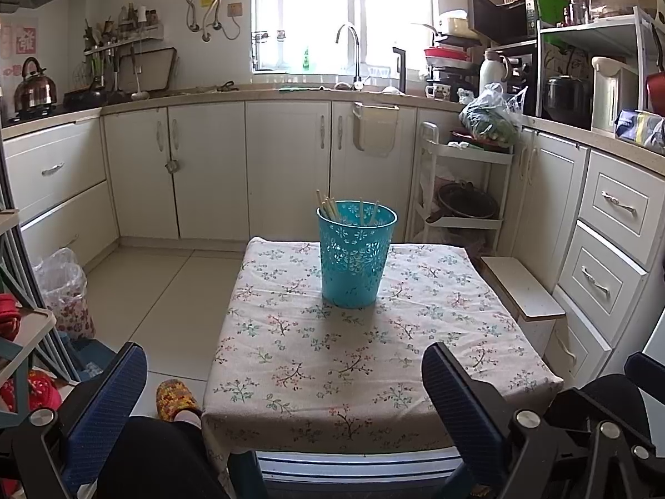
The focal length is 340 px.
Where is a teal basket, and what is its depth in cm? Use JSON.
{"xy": [355, 254], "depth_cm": 53.4}
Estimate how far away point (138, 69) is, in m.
1.739
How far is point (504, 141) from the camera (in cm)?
103.9
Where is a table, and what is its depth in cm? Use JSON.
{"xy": [373, 361], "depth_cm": 46.4}
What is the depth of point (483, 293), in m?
0.600
